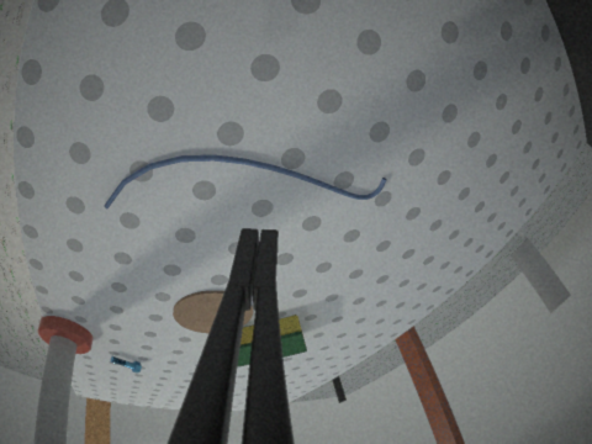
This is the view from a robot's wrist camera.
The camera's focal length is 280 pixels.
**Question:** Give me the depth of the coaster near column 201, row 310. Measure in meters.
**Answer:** 0.314 m

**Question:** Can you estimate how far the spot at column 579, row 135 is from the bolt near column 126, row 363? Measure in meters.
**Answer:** 0.834 m

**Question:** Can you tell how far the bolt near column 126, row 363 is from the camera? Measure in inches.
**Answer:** 14.7 in

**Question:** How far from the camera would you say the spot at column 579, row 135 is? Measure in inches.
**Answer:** 10.8 in

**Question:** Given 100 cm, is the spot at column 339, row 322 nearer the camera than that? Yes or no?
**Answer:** yes

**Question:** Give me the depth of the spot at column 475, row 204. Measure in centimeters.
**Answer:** 30.8 cm

